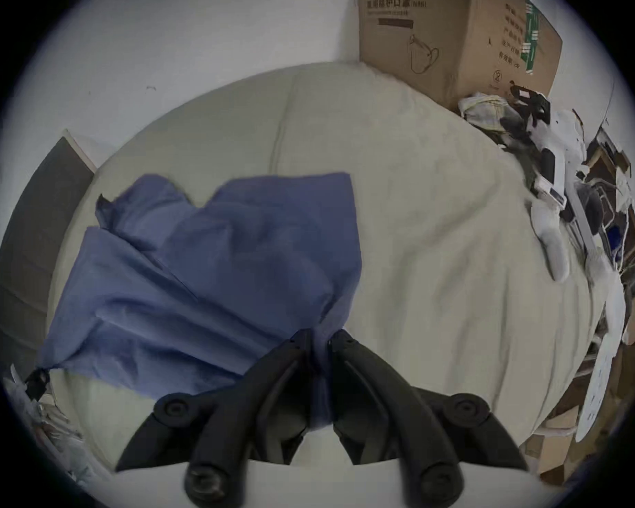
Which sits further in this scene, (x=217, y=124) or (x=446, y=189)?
(x=217, y=124)

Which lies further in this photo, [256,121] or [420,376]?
[256,121]

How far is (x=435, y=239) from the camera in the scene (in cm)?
17.0

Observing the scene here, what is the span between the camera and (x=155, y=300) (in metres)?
0.153

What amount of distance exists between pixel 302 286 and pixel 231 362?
3.34 inches

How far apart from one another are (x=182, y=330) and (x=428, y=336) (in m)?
0.212

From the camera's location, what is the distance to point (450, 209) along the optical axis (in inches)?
7.24

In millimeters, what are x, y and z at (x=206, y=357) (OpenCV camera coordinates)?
(-90, 84, 128)

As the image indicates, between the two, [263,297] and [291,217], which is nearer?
[263,297]

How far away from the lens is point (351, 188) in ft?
0.673

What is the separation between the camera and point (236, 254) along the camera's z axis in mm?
171

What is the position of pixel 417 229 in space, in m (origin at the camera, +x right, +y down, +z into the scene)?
(0.100, -0.024, 0.176)

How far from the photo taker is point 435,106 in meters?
0.305

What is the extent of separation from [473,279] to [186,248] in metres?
0.295

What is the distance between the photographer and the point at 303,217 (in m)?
0.187

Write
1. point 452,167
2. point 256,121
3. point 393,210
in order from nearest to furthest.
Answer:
point 393,210 → point 452,167 → point 256,121

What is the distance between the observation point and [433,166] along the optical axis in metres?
0.215

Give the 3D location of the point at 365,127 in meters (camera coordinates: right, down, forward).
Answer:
(0.076, -0.199, 0.261)

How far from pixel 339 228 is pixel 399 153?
15.3 centimetres

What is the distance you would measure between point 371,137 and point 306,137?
98 millimetres

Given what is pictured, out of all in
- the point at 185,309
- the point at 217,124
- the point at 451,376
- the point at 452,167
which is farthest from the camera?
the point at 217,124

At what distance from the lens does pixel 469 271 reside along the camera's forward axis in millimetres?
152

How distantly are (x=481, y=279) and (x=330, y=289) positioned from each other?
15.2 cm
